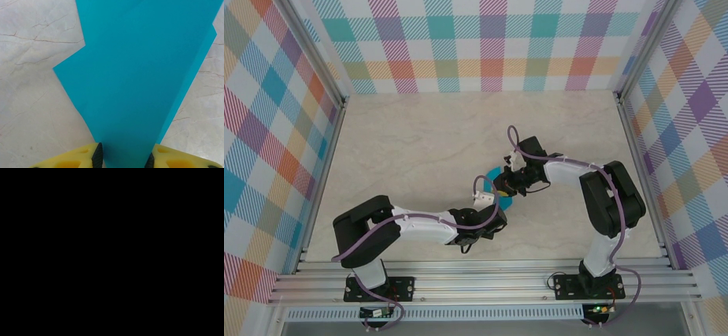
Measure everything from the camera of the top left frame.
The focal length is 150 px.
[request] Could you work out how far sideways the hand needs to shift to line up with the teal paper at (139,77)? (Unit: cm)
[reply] right by 1.1 cm
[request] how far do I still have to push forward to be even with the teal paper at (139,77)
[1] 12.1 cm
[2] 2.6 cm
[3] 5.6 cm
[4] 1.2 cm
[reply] 2
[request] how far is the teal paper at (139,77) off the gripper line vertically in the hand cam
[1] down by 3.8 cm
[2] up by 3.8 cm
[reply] 2
